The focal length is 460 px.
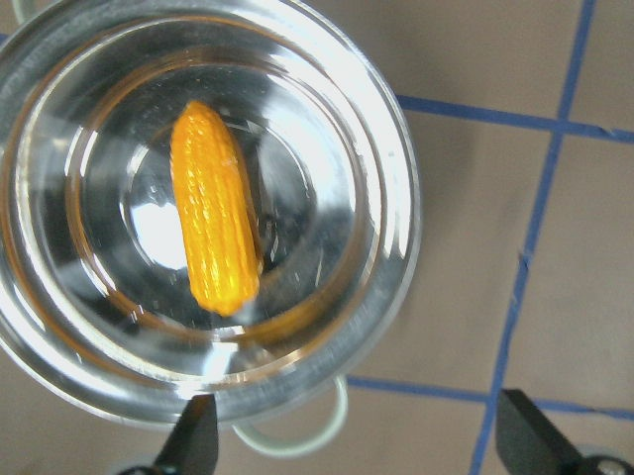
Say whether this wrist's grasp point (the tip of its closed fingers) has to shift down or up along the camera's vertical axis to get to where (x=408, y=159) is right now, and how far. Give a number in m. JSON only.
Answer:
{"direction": "up", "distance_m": 0.097}

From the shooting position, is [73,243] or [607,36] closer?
[73,243]

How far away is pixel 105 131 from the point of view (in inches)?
11.49

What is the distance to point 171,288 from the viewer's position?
0.329 metres

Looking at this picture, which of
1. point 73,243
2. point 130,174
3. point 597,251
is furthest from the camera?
point 597,251

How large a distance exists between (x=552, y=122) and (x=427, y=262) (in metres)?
0.145

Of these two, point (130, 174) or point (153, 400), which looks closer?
point (153, 400)

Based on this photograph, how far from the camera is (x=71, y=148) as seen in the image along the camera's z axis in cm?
28.2

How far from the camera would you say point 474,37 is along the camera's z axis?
1.123 ft

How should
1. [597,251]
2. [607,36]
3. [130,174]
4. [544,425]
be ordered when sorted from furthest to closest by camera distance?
[597,251]
[607,36]
[130,174]
[544,425]

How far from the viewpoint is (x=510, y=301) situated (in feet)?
1.240

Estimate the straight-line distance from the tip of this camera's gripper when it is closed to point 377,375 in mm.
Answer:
238

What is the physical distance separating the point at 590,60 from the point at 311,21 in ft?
0.801

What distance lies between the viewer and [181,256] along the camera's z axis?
1.084ft

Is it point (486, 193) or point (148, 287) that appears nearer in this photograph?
point (148, 287)

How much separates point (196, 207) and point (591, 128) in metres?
0.304

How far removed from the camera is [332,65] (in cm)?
23.4

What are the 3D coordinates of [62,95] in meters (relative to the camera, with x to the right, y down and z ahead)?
(-0.145, -0.077, 0.254)

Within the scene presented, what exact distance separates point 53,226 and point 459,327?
30.7cm

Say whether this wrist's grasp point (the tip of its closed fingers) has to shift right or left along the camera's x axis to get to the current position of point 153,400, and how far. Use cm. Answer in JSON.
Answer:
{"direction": "left", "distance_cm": 10.5}

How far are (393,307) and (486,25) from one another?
0.236 m

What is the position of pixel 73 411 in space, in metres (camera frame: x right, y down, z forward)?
(-0.212, 0.150, 0.387)

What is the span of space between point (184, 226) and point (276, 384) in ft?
0.362

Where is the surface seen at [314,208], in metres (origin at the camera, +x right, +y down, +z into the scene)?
(-0.006, -0.019, 0.329)

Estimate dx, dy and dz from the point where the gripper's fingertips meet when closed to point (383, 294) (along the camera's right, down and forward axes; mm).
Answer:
(21, -29, 78)

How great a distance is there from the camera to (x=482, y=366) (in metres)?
0.387

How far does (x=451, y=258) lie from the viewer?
0.371m
